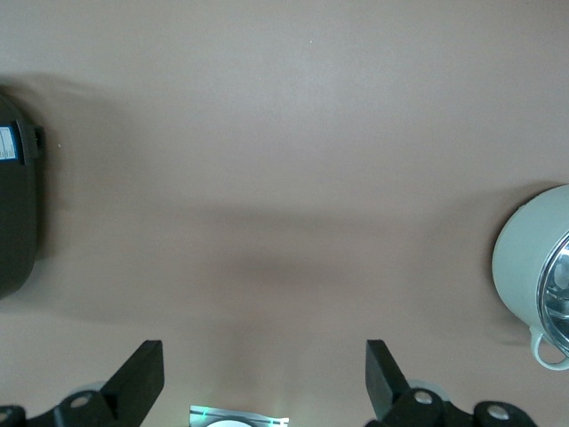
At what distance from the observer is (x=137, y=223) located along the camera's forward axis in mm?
591

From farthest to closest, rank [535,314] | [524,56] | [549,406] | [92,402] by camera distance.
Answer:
1. [549,406]
2. [524,56]
3. [535,314]
4. [92,402]

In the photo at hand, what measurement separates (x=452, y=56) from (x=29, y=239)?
713mm

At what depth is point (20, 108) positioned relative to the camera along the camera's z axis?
55.3cm

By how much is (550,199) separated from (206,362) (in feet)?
2.094

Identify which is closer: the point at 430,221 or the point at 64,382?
the point at 430,221

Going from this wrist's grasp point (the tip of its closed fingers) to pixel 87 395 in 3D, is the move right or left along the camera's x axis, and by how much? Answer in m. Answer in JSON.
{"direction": "left", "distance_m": 0.052}

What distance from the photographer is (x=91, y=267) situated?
24.16 inches

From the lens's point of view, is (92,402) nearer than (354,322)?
Yes

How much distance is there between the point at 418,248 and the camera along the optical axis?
0.582 meters

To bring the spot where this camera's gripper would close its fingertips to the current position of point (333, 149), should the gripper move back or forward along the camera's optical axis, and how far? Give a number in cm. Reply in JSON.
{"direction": "forward", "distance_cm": 38.5}

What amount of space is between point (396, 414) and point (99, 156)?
60.1 centimetres

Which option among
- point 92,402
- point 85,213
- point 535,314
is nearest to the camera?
point 92,402

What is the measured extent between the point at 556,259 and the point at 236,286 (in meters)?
0.473

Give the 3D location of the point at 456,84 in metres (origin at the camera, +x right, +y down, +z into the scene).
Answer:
(0.257, -0.201, 0.520)

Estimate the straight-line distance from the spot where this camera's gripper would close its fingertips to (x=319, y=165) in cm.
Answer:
42.3

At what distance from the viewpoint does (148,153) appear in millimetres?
562

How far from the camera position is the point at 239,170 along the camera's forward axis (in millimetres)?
563

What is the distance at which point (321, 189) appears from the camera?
0.565m

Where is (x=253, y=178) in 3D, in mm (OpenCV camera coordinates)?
(-55, -64, 565)

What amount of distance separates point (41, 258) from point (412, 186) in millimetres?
660

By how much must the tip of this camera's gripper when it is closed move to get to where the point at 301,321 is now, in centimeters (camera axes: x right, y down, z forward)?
(3.7, 12.6, 45.7)

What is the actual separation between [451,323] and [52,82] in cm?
78.1

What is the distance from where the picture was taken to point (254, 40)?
516 mm

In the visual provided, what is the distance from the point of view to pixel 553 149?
53.6 cm

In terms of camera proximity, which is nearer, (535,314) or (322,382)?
(535,314)

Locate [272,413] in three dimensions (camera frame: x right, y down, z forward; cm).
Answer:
(-2.9, 38.3, 67.0)
